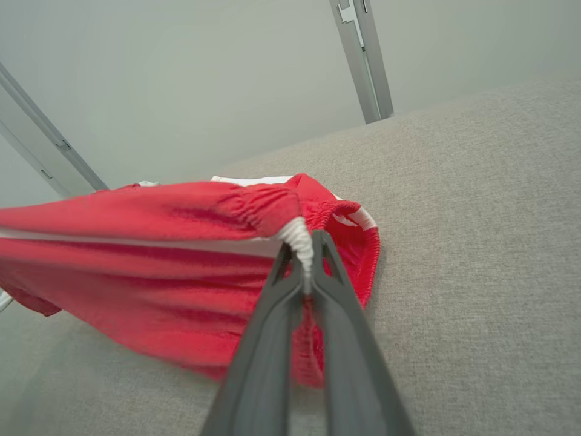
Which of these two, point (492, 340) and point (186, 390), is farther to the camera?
point (186, 390)

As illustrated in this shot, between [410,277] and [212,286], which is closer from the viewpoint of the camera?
[212,286]

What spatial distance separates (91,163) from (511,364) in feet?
4.10

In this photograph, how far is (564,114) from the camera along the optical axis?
257 millimetres

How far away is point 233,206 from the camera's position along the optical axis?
102mm

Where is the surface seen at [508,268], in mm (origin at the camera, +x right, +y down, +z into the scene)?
(130, 30, 173)

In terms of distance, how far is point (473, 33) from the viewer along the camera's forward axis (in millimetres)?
579

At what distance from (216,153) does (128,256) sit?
0.81 metres

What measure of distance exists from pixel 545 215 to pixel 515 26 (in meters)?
0.59

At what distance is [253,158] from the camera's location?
49.4 centimetres

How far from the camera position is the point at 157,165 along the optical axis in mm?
993

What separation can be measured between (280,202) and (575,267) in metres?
0.18

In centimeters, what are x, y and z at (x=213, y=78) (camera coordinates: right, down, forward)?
(-19.7, -35.7, 76.1)

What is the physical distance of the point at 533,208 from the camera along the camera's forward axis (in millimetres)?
195

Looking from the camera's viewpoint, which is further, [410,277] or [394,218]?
[394,218]

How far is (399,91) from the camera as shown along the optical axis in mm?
686

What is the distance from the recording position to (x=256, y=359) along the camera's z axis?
6.1cm
